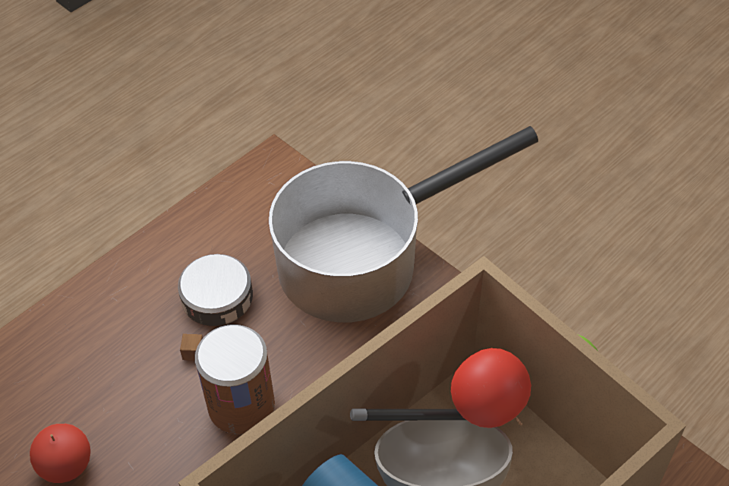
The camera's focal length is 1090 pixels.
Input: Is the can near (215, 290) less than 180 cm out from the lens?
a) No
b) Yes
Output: b)
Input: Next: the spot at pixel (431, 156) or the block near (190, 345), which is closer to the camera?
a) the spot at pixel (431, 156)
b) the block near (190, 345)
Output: b)
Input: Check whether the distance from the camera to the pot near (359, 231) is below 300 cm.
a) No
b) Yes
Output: b)
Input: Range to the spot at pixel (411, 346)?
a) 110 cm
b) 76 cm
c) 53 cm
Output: a)
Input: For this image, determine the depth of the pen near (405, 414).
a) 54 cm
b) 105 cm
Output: b)
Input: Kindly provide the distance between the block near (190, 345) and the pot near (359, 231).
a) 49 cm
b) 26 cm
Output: b)
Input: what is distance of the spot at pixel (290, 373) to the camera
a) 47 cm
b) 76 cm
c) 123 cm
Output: c)
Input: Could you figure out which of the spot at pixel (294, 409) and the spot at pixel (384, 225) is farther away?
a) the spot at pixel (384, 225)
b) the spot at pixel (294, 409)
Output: a)
